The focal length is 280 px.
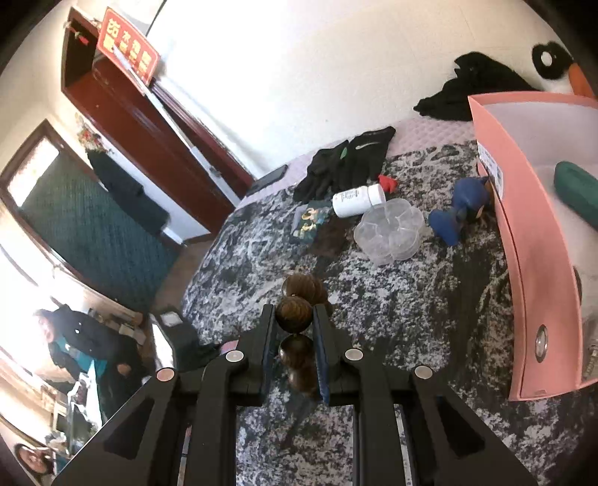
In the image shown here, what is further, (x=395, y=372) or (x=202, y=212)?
(x=202, y=212)

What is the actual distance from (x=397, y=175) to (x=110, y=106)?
162.4 centimetres

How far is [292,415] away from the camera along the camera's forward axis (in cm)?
27.2

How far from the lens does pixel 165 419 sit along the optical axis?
0.046m

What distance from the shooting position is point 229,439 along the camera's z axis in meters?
0.045

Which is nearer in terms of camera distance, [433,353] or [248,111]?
[433,353]

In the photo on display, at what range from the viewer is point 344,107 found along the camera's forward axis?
0.625 meters

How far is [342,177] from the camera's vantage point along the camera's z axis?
474mm

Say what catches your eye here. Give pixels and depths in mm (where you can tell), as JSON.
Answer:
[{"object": "person", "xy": [82, 344]}, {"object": "pink container", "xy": [531, 239]}, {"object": "green case", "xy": [579, 191]}, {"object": "doorway", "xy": [93, 209], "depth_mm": 1695}]

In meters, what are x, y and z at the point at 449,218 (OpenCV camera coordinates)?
(0.174, -0.046, 0.265)

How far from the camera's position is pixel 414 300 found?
0.888 ft

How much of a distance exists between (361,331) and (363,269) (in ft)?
0.296

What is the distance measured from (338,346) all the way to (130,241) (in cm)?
249.9

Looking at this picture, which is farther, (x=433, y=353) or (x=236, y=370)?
(x=433, y=353)

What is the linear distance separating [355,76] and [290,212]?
1.313ft

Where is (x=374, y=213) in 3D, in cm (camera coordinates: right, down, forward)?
(10.6, -6.4, 36.1)

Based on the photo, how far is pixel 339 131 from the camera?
70.3 centimetres

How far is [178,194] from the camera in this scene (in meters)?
1.537
